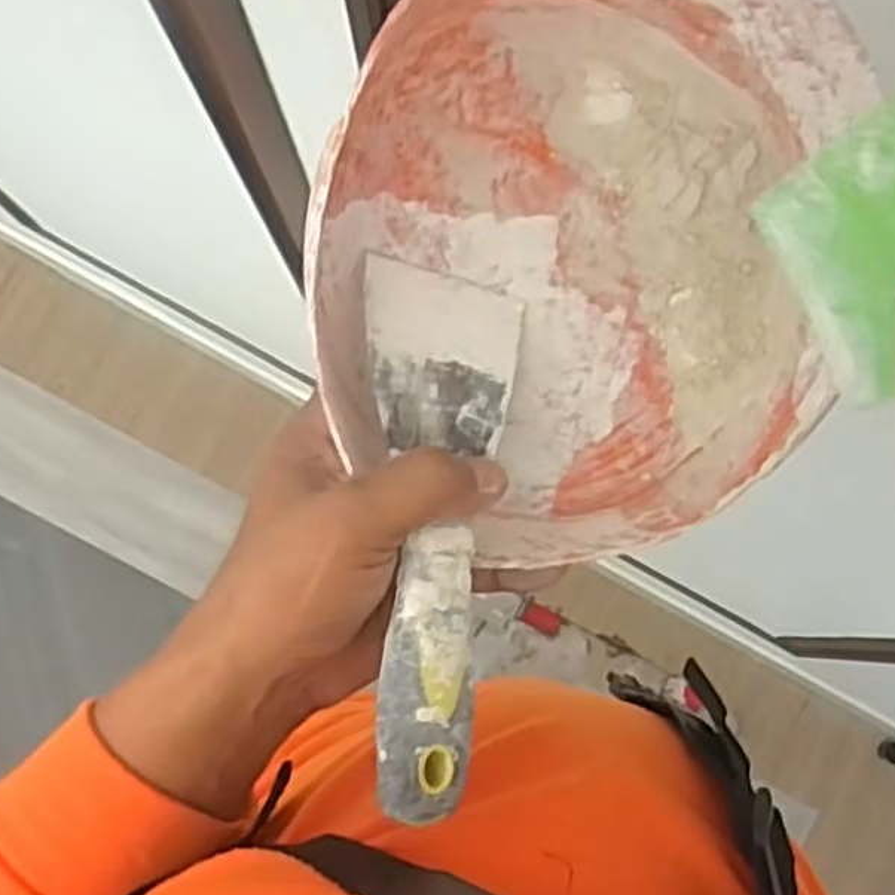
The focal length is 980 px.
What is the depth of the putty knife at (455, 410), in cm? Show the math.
Edge pixels: (441, 275), (441, 820)
Real span across the view ≈ 18.4 cm
Apparent span = 820 - 275 = 545 px
Distance = focal length * real span / apparent span = 980 * 18.4 / 545 = 33.1 cm
